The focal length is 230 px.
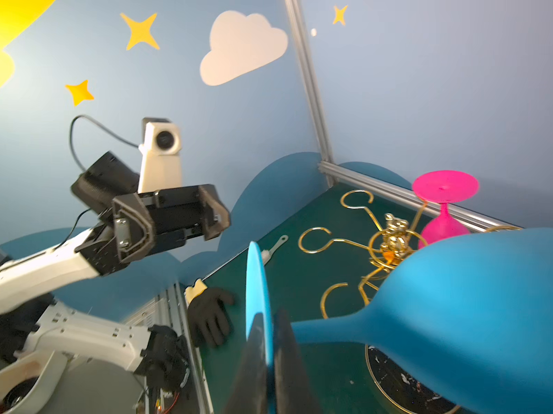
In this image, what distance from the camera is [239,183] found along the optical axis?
0.838 metres

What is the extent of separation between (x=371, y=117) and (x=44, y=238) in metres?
0.982

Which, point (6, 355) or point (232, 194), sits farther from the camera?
point (232, 194)

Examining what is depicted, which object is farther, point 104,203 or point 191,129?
point 191,129

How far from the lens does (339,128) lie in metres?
0.844

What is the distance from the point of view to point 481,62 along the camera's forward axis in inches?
16.97

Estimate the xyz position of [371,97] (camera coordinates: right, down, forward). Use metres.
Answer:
(0.268, -0.296, 0.661)

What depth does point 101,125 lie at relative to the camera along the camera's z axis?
57.9 cm

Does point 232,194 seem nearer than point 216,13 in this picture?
No

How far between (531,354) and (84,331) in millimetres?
594

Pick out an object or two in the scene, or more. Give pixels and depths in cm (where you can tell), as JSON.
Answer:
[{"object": "pink wine glass", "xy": [444, 200]}, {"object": "blue wine glass", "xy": [487, 293]}, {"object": "small white brush", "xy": [275, 247], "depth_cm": 82.1}]

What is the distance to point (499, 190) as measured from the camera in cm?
53.3

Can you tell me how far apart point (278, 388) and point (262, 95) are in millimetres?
810

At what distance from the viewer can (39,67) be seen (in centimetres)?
48.5

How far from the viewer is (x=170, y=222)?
263 mm

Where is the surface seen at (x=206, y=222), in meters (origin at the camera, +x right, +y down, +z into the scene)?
(-0.086, 0.016, 0.285)

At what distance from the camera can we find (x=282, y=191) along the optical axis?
36.79 inches

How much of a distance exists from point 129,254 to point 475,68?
2.084 feet
